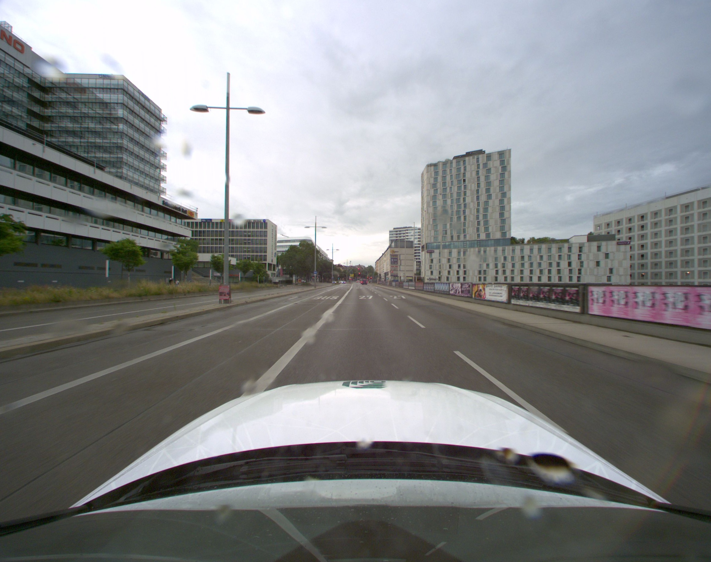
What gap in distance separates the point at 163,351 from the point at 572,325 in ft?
35.9

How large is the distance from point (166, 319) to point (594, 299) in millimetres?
14800

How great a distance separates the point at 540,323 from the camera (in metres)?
8.24

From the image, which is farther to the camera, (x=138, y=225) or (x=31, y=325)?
(x=138, y=225)

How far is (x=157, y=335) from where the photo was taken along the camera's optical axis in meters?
7.70

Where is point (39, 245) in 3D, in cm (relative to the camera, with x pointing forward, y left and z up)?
(3400, 4107, 430)

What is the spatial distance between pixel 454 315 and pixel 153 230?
64.1 m

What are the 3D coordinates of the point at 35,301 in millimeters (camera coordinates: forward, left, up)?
(16243, 19847, -1329)

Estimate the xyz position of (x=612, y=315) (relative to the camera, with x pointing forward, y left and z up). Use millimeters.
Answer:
(7497, -7096, -1005)

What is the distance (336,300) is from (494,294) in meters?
10.8

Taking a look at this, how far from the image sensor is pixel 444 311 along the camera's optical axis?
42.8ft

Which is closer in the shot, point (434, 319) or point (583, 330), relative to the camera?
point (583, 330)

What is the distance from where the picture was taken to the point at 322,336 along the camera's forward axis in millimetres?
7339

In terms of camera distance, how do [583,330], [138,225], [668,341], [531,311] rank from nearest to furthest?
[668,341]
[583,330]
[531,311]
[138,225]

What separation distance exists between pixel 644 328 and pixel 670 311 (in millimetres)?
751

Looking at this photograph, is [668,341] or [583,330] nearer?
[668,341]

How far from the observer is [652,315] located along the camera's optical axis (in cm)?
642

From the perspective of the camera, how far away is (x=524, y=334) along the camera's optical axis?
285 inches

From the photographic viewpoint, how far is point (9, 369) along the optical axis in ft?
15.9

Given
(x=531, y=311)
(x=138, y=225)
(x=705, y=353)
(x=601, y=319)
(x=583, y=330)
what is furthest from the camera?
(x=138, y=225)

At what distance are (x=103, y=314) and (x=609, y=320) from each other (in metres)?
21.6

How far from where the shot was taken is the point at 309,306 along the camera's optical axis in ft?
53.6

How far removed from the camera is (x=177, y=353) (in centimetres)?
578
